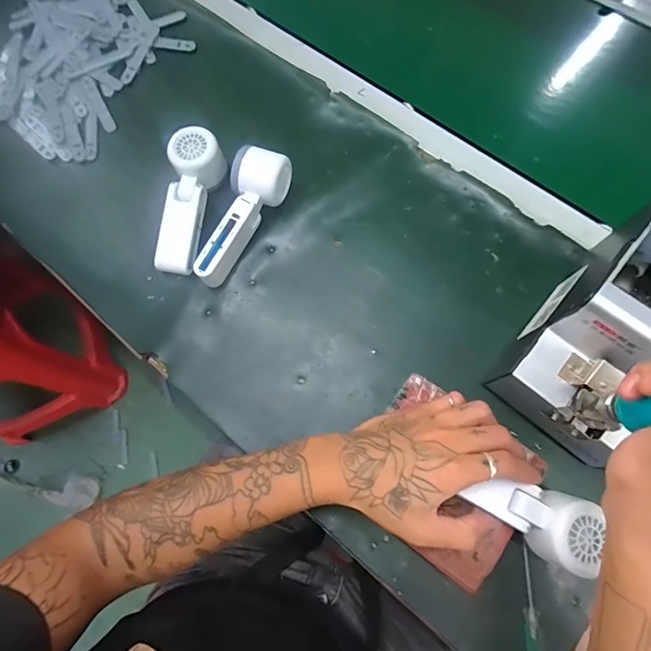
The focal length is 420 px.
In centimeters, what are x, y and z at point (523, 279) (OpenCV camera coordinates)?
(21.9, -5.1, 46.5)

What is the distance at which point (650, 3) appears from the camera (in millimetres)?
581

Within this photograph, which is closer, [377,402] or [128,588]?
[128,588]

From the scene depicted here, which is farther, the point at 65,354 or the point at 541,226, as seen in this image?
the point at 65,354

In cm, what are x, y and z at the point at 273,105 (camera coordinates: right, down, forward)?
(-6.7, -28.6, 54.3)

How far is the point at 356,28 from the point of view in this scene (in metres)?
0.786

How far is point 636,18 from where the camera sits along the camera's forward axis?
0.579 m

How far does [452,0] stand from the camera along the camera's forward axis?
2.614ft

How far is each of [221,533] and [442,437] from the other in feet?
0.648

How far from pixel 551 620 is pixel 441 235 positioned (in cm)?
38.9

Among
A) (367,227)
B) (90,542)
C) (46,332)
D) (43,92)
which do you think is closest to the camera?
(90,542)

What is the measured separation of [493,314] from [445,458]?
202 mm

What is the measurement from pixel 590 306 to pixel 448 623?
30.7 centimetres

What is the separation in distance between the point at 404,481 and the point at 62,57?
2.382 ft

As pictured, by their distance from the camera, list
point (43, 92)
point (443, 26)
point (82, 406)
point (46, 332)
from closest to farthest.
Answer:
point (43, 92) → point (443, 26) → point (46, 332) → point (82, 406)

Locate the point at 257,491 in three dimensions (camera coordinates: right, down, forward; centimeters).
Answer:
(-5.6, 13.6, 34.5)

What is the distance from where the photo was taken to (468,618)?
389mm

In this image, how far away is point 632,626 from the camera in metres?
0.256

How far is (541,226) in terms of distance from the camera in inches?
18.62

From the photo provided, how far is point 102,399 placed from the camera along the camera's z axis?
1.164 metres

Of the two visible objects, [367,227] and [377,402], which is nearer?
[377,402]

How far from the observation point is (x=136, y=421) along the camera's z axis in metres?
1.211

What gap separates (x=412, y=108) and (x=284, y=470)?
0.480 meters
